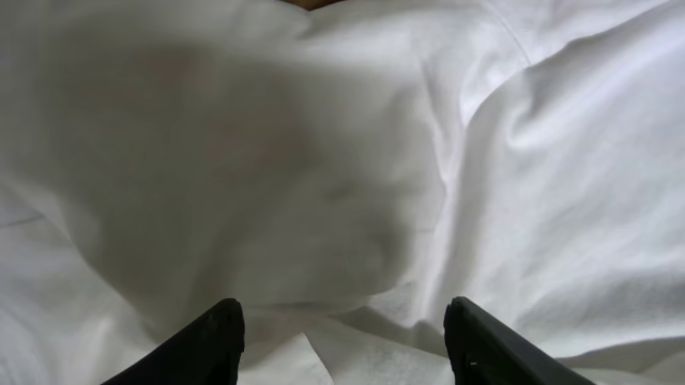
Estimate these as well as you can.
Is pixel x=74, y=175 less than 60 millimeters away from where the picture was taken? No
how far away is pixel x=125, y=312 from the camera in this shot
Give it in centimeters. 13.4 centimeters
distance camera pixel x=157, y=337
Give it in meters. 0.134 meters
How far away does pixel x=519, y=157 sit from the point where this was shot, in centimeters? 13.2 centimeters
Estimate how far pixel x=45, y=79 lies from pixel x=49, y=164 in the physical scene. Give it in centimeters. 3.1 centimeters
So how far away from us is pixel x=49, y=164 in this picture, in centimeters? 12.7 centimeters
